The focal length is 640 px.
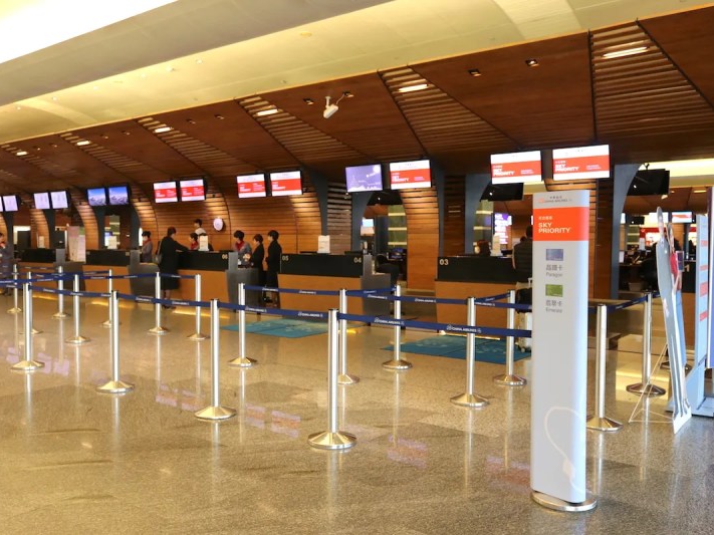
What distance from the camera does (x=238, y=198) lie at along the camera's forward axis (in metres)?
16.6

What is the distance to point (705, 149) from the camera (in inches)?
439

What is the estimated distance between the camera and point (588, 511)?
331 cm

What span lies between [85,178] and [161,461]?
17.0 meters

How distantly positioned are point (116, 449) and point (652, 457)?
3471mm

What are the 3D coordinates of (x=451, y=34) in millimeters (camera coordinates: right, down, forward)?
(1208, -2982, 8216)

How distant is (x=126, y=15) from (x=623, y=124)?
717 cm

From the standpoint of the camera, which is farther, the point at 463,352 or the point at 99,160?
the point at 99,160

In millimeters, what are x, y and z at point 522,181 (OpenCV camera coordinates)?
(3009, -1569, 11672)

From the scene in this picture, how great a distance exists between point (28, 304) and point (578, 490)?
5.92m

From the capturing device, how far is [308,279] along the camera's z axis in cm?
1124

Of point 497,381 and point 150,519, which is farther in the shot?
point 497,381

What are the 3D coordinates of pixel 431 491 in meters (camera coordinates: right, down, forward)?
(0.41, 1.24, 3.54)

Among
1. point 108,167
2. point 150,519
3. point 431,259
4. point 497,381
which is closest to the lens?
point 150,519

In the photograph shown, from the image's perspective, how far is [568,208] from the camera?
3.30 m

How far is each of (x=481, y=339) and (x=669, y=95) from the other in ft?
13.4

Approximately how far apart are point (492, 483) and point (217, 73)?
27.9 feet

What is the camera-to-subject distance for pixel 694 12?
20.5 feet

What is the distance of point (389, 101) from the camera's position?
9.97 m

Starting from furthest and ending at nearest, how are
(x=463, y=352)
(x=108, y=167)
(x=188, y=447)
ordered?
(x=108, y=167) > (x=463, y=352) > (x=188, y=447)

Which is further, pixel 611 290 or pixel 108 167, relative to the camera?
pixel 108 167

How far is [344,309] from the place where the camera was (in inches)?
264

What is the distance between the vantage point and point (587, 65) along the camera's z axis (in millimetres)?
7838
